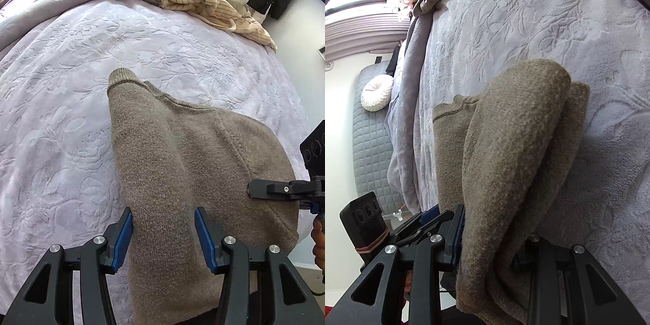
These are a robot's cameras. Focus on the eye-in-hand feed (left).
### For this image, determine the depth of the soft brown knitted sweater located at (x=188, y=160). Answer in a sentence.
The camera is 14.3 cm from the soft brown knitted sweater located at (x=188, y=160).

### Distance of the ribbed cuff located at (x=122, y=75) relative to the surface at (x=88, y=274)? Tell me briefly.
About 17.4 cm.

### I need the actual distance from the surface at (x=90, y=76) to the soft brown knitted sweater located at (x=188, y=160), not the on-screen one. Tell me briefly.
About 18.7 cm apart.

